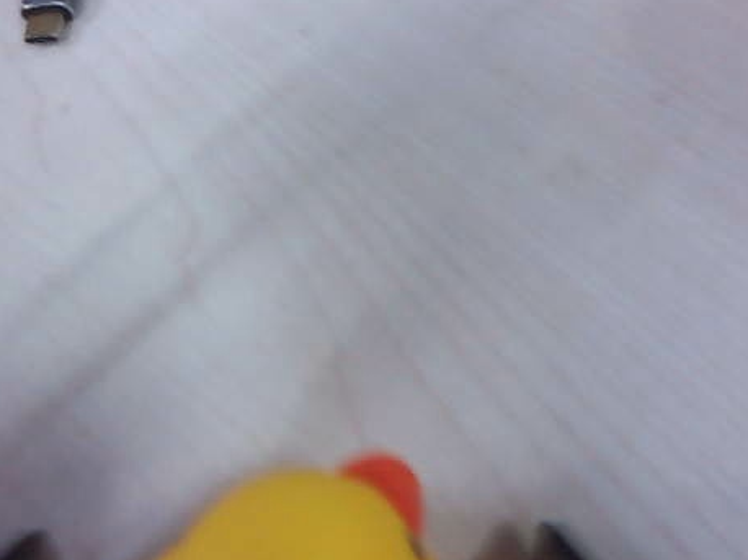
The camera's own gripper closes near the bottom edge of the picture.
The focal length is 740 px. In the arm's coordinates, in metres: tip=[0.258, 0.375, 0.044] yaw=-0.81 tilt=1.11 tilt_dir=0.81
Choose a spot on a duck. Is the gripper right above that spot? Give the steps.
Duck: at (306, 552)
Spot straight below the gripper: (300, 537)
Offset right in the picture: about 0.004 m
Offset up in the picture: about -0.004 m
Picture right, in the arm's axes = (cos(yaw), sin(yaw)) = (cos(-0.81), sin(-0.81)) = (0.689, -0.724)
Picture up, in the arm's axes = (-sin(yaw), cos(yaw)) = (0.724, 0.689)
Move = offset right * picture right + offset up * picture up = 0.004 * (0.689, -0.724) + (-0.004) * (0.724, 0.689) = (0.000, -0.006) m
Target = tip + move = (0.258, 0.375) + (0.000, -0.006) = (0.258, 0.369) m
Length of the move = sqrt(0.000^2 + (-0.006)^2) = 0.006 m
Lined up (within 0.02 m)? 0.006 < 0.02, so yes
